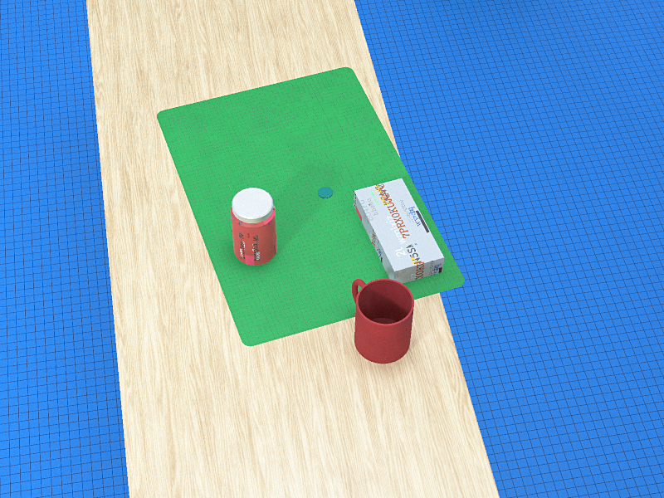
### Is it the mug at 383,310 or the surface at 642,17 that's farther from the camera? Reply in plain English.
In terms of distance to the camera, between the mug at 383,310 and the surface at 642,17 the larger belongs to the surface at 642,17.

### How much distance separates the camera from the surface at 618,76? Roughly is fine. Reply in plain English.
The distance from the camera to the surface at 618,76 comes out to 3.3 metres.

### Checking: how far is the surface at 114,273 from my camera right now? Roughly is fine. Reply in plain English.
The camera sees the surface at 114,273 at a depth of 2.0 metres.

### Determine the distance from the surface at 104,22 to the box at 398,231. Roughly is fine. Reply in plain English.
The surface at 104,22 and the box at 398,231 are 0.8 metres apart.

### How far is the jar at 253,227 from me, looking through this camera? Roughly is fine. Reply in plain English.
Along the camera's viewing axis, the jar at 253,227 is 2.0 metres out.

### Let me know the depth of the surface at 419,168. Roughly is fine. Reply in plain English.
The surface at 419,168 is at a depth of 3.1 metres.

